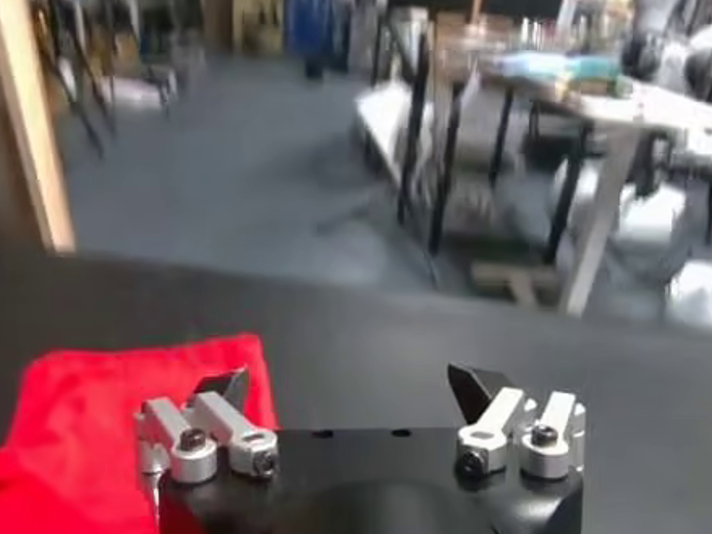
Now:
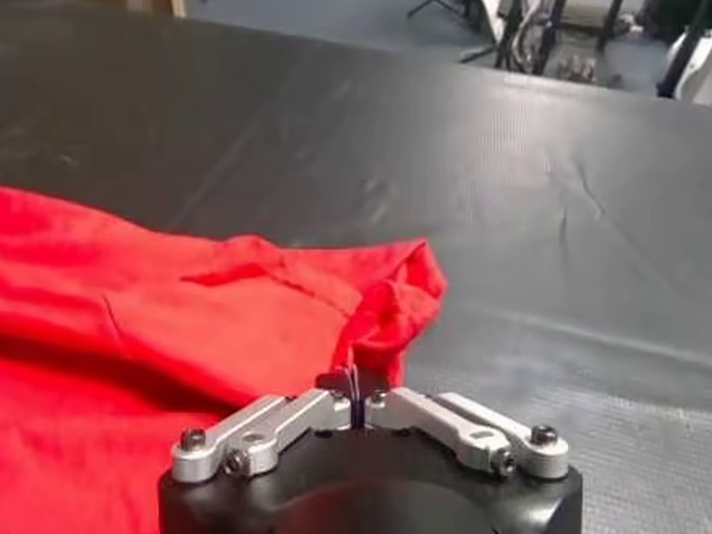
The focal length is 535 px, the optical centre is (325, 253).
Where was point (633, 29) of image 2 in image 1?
[517, 166]
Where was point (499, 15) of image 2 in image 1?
[396, 160]
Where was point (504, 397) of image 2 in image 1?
out of view
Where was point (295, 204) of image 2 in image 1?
out of view
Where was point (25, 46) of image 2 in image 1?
out of view
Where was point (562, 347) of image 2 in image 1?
out of view
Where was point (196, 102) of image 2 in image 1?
out of view
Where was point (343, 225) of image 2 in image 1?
out of view
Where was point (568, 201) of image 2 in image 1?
out of view
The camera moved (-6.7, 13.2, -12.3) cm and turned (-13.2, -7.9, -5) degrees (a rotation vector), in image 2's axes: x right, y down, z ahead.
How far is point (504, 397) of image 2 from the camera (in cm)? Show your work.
Same point in image 1: out of view, so can't triangulate
Depth by eye ≈ 25.9 cm
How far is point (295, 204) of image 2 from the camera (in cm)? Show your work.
Same point in image 1: out of view, so can't triangulate
Depth by eye ≈ 36.4 cm
